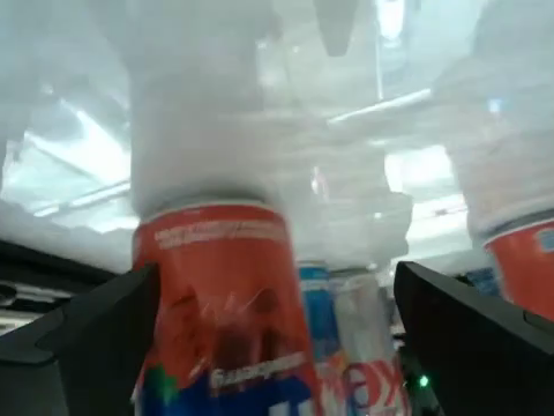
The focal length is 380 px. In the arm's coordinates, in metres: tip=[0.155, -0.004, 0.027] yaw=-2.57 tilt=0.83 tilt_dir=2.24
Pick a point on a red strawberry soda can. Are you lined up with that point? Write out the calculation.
Red strawberry soda can: at (545, 236)
Going straight down, the gripper lands at: (257, 159)
Error right in the picture ≈ 0.173 m
Error up in the picture ≈ -0.097 m
Picture right, in the arm's axes = (cos(yaw), sin(yaw)) = (cos(-2.57), sin(-2.57)) = (-0.841, -0.541)
Picture up, in the arm's axes = (-sin(yaw), cos(yaw)) = (0.541, -0.841)
Move = error right × picture right + error up × picture up = 0.173 × (-0.841, -0.541) + (-0.097) × (0.541, -0.841) = (-0.198, -0.012) m
Goal = tip + move = (0.155, -0.004) + (-0.198, -0.012) = (-0.043, -0.016) m
Length of the move = √((-0.198)² + (-0.012)²) = 0.198 m
Lined up (within 0.02 m)? 0.198 ≥ 0.02, so no
